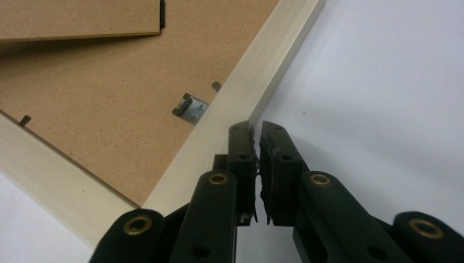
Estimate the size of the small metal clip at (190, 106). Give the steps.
Actual size ≈ 1.3 cm
Edge pixels: (183, 119), (196, 99)
Size in the image = √((196 − 183)² + (119 − 99)²) = 24 px
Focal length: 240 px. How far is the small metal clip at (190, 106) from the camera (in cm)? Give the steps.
Depth = focal length × actual size ÷ size in the image = 240 × 1.3 ÷ 24 = 13.0 cm
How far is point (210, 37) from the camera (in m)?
0.149
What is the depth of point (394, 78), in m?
0.139
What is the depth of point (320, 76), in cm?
14.6
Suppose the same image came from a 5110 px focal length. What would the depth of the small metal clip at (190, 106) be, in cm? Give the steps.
Depth = focal length × actual size ÷ size in the image = 5110 × 1.3 ÷ 24 = 276.8 cm
